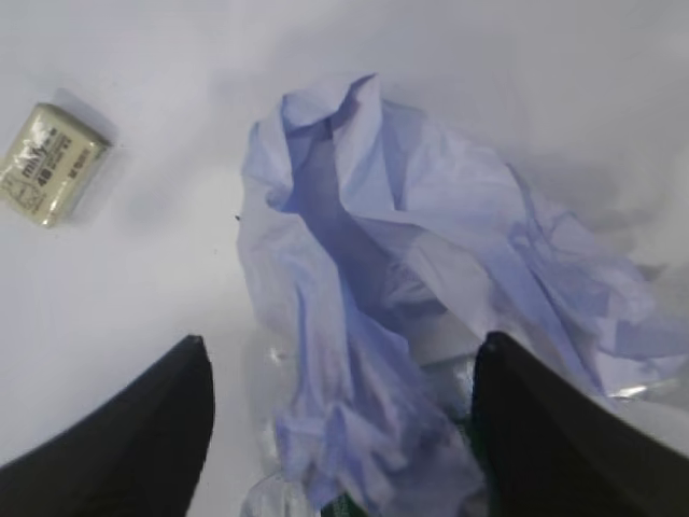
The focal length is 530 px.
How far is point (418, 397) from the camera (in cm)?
9.6
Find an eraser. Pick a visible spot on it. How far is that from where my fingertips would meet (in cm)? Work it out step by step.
Where the fingertips would meet: pixel (341, 347), depth ≈ 12.1 cm
Eraser: pixel (51, 158), depth ≈ 16.3 cm
Forward = object depth - fingertip depth = 16.3 - 12.1 = 4.2 cm
Right of the fingertips ≈ -8.9 cm
Down from the fingertips ≈ -4.9 cm
Distance = √(forward² + right² + down²) = √(4.2² + (-8.9)² + (-4.9)²) = 11.0 cm
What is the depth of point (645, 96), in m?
0.175
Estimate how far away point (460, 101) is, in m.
0.173
